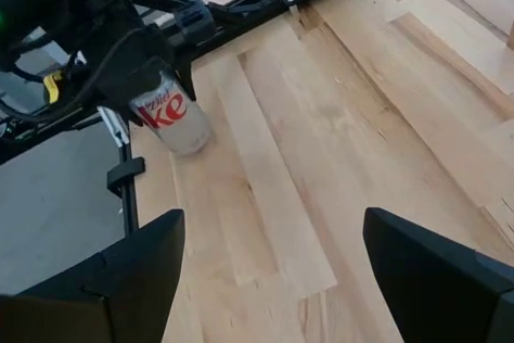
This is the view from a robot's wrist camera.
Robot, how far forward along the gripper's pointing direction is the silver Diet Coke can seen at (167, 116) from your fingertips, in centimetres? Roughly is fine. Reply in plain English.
Projected onto the approach axis, the distance from the fingertips to the silver Diet Coke can seen at (167, 116) comes to 29 cm.
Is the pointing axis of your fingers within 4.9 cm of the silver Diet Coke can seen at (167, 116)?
no
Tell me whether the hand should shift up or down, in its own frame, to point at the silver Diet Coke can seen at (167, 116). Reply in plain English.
In the gripper's frame, the vertical direction toward the silver Diet Coke can seen at (167, 116) is down.
